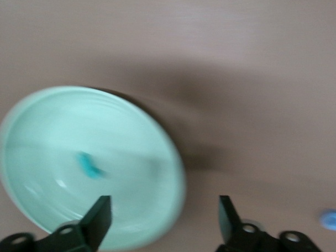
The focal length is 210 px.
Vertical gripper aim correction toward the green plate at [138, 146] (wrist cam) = up
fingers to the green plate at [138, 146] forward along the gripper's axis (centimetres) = 6.8
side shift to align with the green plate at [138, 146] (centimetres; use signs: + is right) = -3.3
